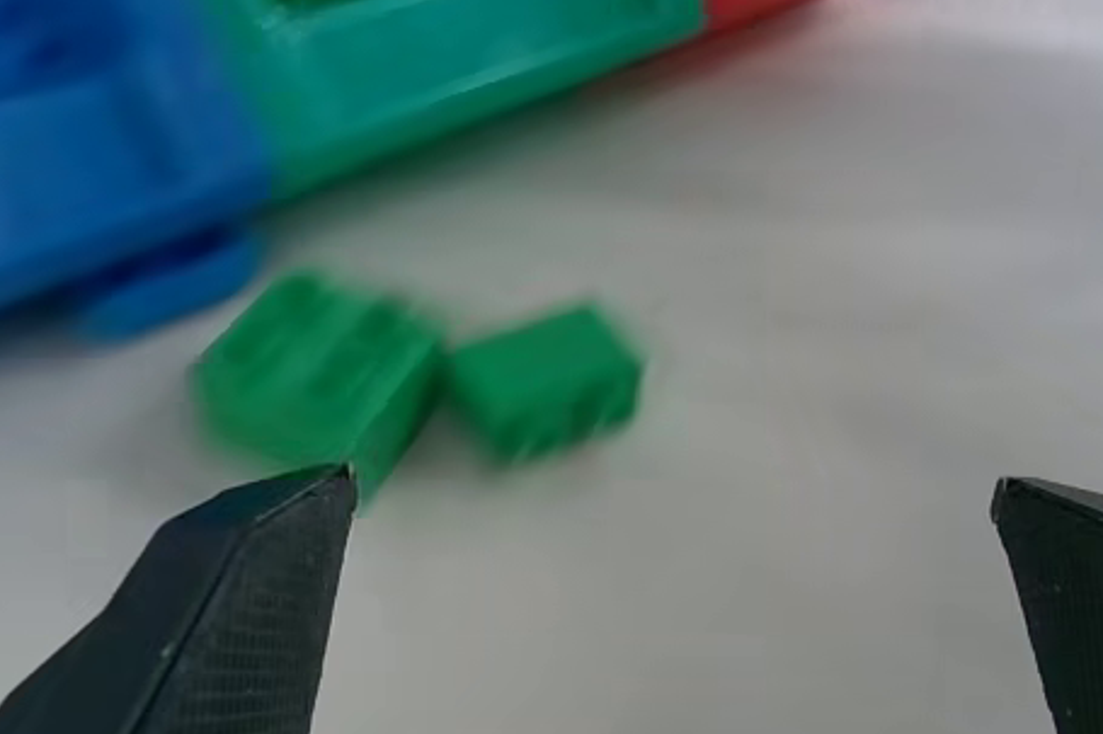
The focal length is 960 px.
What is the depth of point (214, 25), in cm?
16.1
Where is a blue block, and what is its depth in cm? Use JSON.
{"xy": [42, 124], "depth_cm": 14.8}
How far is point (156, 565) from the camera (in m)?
0.07
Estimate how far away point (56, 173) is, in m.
0.15
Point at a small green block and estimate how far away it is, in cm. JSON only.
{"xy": [544, 386], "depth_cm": 16.4}
